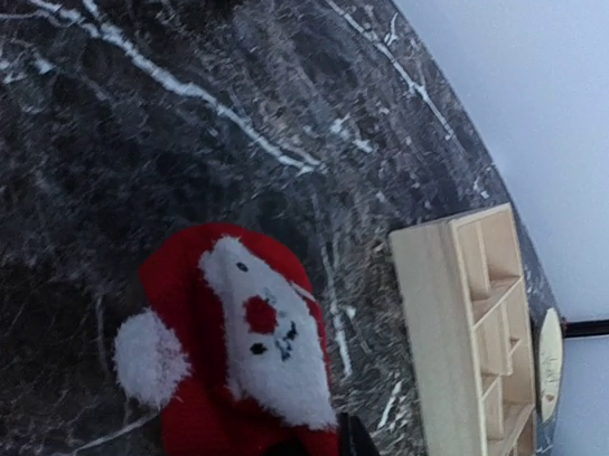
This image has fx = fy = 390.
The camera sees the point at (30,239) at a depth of 0.125 m.
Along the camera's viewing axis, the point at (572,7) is 0.320 m out.
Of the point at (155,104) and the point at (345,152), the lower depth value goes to the point at (155,104).
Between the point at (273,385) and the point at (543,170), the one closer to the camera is the point at (273,385).
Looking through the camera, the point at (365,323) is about 0.250 m away.
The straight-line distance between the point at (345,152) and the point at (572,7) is 0.353 m.
